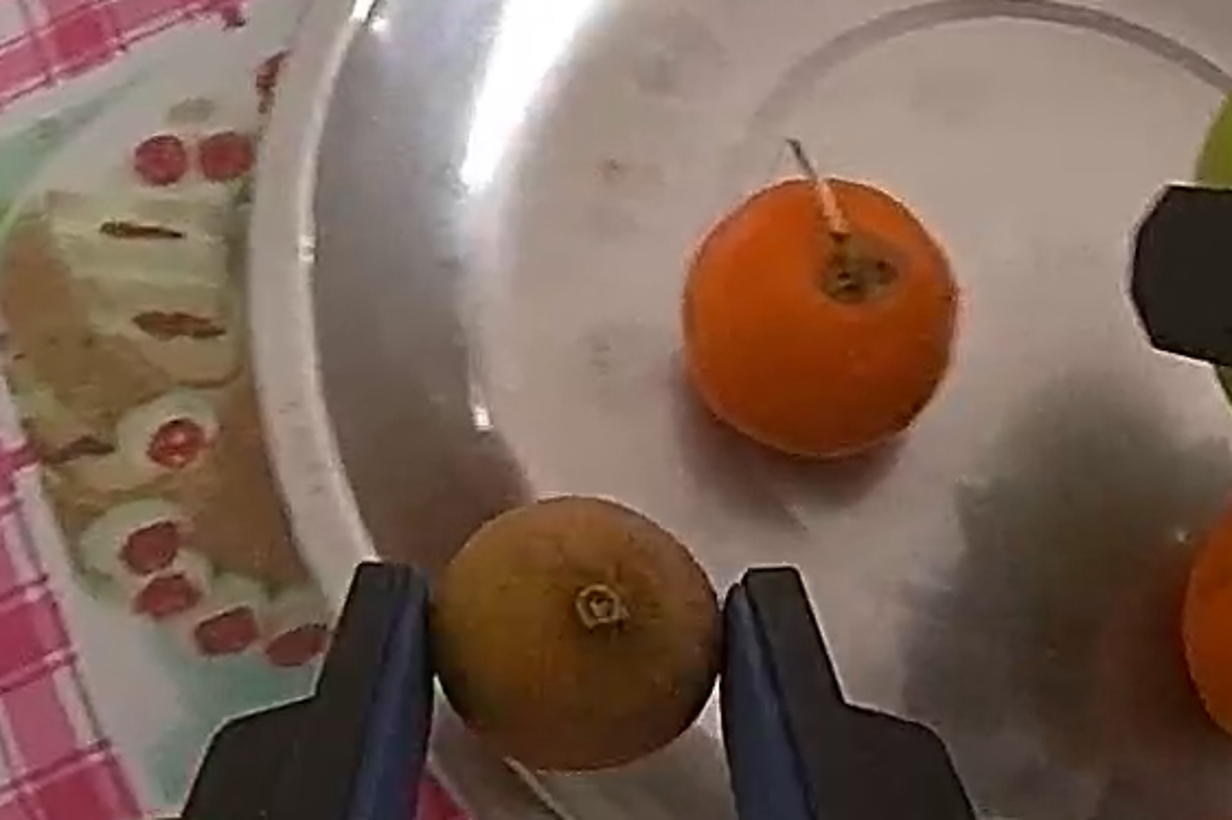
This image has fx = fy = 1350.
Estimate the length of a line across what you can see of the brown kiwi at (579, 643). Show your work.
Real size ≈ 2.5 cm
Edges: (556, 499), (601, 771)
Apparent size = √((601 - 556)² + (771 - 499)²) = 276 px
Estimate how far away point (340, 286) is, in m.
0.17
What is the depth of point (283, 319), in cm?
16.2
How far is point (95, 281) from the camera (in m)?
0.20
